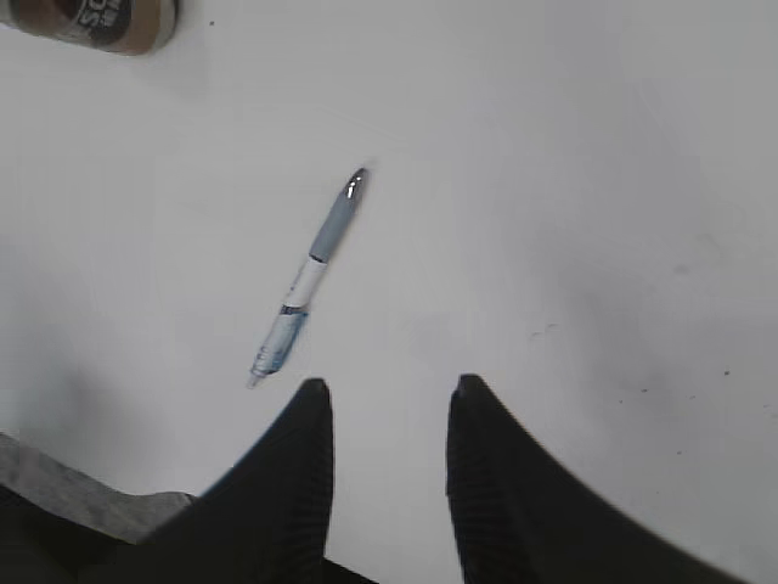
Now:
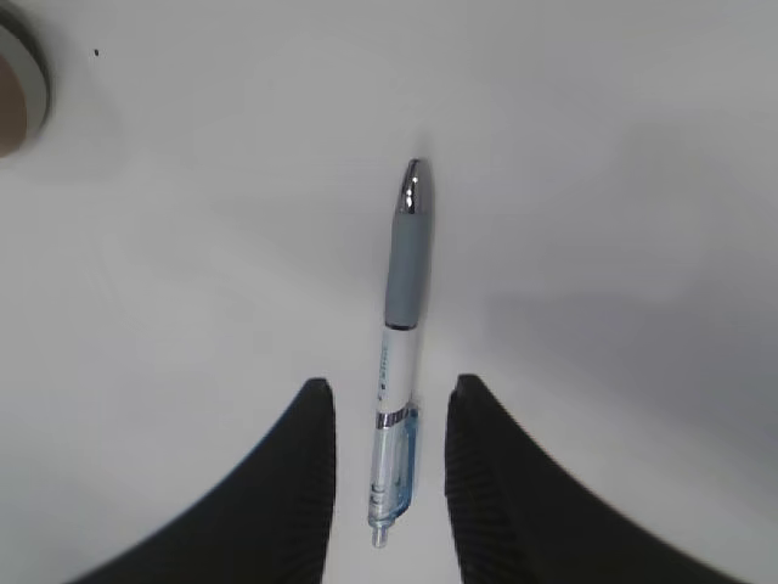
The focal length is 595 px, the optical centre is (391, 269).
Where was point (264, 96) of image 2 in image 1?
[297, 94]
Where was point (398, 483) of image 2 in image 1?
[278, 352]
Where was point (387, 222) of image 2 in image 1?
[335, 195]
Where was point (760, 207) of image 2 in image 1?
[525, 272]
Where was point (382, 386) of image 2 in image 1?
[292, 288]
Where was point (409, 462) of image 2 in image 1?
[289, 342]
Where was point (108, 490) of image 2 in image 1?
[91, 290]
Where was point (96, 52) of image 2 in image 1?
[212, 23]
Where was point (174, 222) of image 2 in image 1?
[213, 140]
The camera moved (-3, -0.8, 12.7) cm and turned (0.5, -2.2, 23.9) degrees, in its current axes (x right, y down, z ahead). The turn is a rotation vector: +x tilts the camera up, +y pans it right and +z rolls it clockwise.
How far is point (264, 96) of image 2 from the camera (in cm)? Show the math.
Same point in image 1: (297, 94)
Lens distortion: small
Without the rotation = (297, 94) rotated by (-0.5, 2.2, -23.9) degrees = (259, 149)
Disparity in y = 149 - 96 = 53 px
Pixels from centre = 149 - 269 = -120 px
Depth = (focal length × move down - pixels from centre × move ahead) / disparity = (595 × (-0.8) - (-120) × 12.7) / 53 = (-476 - (-1524)) / 53 = 1048 / 53 = 19.8 cm
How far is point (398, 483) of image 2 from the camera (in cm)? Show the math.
Same point in image 1: (278, 352)
Lens distortion: small
Without the rotation = (278, 352) rotated by (-0.5, 2.2, -23.9) degrees = (345, 391)
Disparity in y = 391 - 483 = -92 px
Pixels from centre = 391 - 269 = 122 px
Depth = (focal length × move down - pixels from centre × move ahead) / disparity = (595 × (-0.8) - 122 × 12.7) / (-92) = (-476 - 1549.4) / (-92) = -2025.4 / (-92) = 22.0 cm
